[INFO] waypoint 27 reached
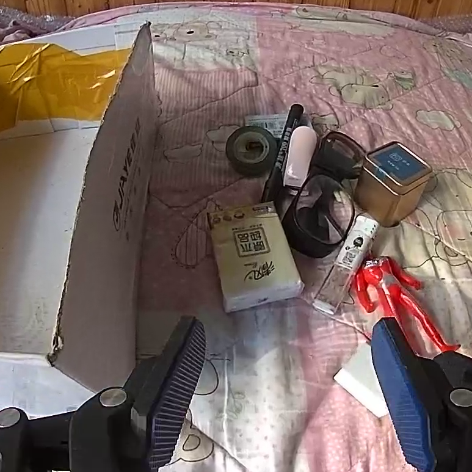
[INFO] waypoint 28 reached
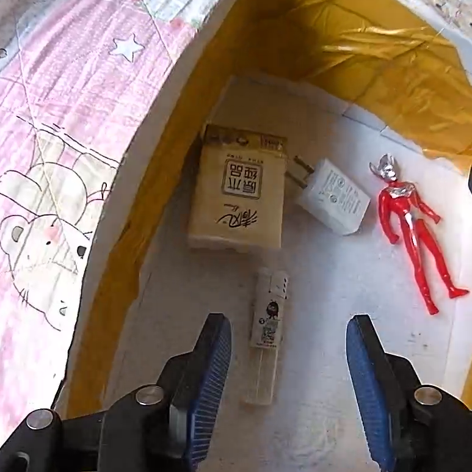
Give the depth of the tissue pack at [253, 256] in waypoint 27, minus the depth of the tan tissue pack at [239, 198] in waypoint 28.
4.5 centimetres
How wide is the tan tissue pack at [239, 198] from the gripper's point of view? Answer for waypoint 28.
5.3 centimetres
